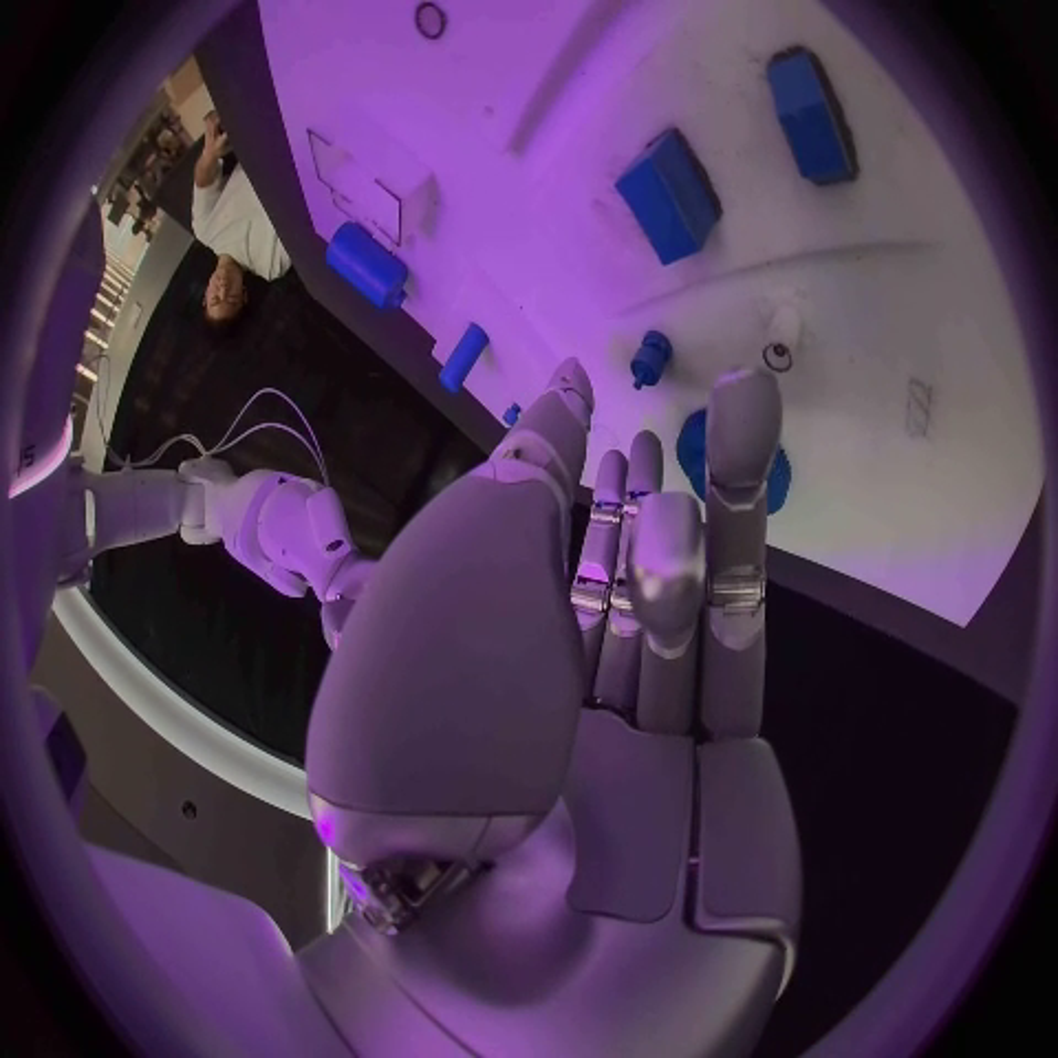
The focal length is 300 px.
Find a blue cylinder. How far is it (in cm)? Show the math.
Location: (472, 342)
Opposite edges: (446, 386), (481, 330)
Apparent span = sqrt((481 - 446)^2 + (386 - 330)^2) = 66 px
Real span: about 3.8 cm
Distance from the camera = focal length * real span / apparent span = 300 * 3.8 / 66 = 17.3 cm
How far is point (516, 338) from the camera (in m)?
0.175
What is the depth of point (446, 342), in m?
0.250
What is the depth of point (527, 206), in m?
0.093
